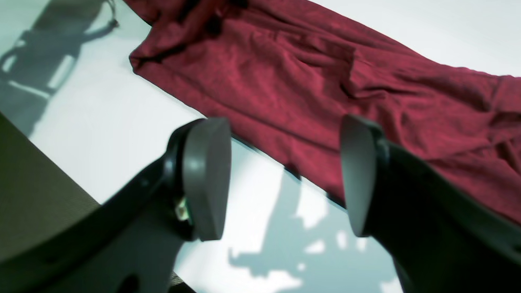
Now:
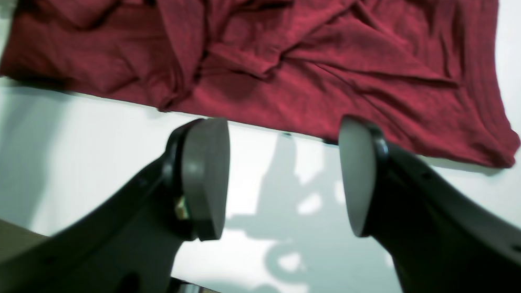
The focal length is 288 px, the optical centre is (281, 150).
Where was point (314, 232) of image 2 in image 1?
out of view
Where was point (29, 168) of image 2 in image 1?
hidden
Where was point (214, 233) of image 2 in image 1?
on the gripper
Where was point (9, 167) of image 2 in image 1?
hidden
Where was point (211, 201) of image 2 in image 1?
on the gripper
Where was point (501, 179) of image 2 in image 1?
out of view
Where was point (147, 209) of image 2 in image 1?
on the gripper
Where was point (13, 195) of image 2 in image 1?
hidden
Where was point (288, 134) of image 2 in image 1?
hidden
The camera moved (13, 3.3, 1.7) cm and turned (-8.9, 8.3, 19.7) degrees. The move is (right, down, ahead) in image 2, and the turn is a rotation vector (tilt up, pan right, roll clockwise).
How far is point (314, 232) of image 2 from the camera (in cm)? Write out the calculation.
Same point in image 1: out of view, so can't triangulate
Depth ≈ 27.5 cm
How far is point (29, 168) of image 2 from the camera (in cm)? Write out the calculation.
Same point in image 1: hidden, so can't triangulate
Depth ≈ 28.0 cm
